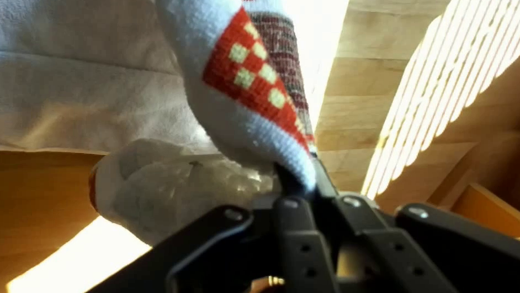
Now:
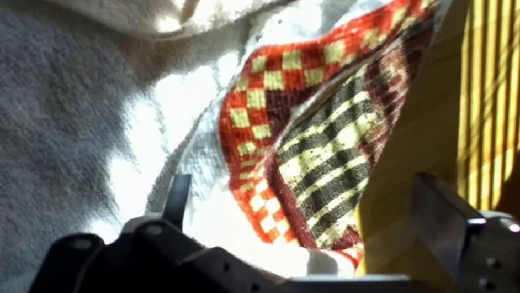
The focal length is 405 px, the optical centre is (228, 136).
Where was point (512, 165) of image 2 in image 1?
[415, 157]
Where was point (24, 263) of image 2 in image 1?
[159, 69]
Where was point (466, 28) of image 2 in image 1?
[412, 57]
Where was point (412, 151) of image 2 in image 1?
[355, 114]
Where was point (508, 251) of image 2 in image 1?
on the gripper
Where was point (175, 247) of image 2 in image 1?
on the gripper
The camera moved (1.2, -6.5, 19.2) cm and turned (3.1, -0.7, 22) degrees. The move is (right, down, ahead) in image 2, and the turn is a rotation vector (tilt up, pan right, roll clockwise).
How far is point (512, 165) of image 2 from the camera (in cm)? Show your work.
In image 1: (415, 157)
Lens distortion: small
With the camera's turn undone = (415, 157) rotated by (-3.1, 0.7, -22) degrees = (419, 106)
Parallax in x = 419 − 512 = -93 px
Pixels from centre = 419 − 228 = 191 px
Depth = (focal length × move right − pixels from centre × move ahead) ÷ parallax = (405 × 1.2 − 191 × 19.2) ÷ (-93) = (486 − 3667.2) ÷ (-93) = -3181.2 ÷ (-93) = 34.2 cm
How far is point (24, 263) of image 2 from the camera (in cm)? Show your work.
In image 1: (159, 69)
Lens distortion: small
With the camera's turn undone = (159, 69) rotated by (-3.1, 0.7, -22) degrees = (149, 120)
Parallax in y = 120 − 263 = -143 px
Pixels from centre = 120 − 136 = -16 px
Depth = (focal length × move down − pixels from centre × move ahead) ÷ parallax = (405 × (-6.5) − (-16) × 19.2) ÷ (-143) = (-2632.5 − (-307.2)) ÷ (-143) = -2325.3 ÷ (-143) = 16.3 cm
